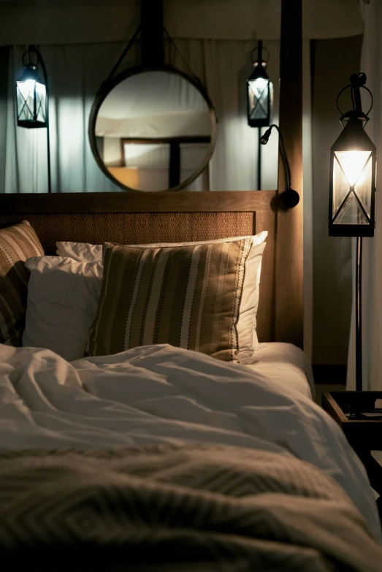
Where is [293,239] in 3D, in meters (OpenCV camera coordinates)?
(0.40, -0.18, 2.22)

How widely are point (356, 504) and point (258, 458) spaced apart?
0.27 m

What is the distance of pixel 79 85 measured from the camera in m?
3.22

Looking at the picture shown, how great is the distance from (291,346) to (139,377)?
939 mm

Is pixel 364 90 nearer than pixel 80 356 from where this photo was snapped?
No

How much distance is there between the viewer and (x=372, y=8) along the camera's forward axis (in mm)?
2562

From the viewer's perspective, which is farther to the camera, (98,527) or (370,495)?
(370,495)

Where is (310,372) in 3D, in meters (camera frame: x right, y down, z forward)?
(0.44, 0.31, 2.09)

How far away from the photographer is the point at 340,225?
6.35 feet

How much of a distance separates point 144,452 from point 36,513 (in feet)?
0.90

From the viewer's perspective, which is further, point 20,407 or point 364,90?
point 364,90

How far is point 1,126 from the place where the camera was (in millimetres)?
3293

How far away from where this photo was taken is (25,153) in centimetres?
328

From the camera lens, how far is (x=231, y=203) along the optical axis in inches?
89.0

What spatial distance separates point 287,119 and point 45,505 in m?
1.85

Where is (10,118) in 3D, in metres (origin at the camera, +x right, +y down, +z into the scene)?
(-1.04, -0.96, 3.29)

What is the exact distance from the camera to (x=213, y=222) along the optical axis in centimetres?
228

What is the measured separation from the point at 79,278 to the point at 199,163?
4.25 ft

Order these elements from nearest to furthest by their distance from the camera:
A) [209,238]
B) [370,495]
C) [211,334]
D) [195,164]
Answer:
[370,495], [211,334], [209,238], [195,164]

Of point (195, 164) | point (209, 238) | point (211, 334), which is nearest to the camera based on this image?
point (211, 334)

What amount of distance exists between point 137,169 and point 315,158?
98 cm

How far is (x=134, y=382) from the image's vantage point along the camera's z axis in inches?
51.8

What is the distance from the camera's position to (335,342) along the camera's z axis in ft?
10.5
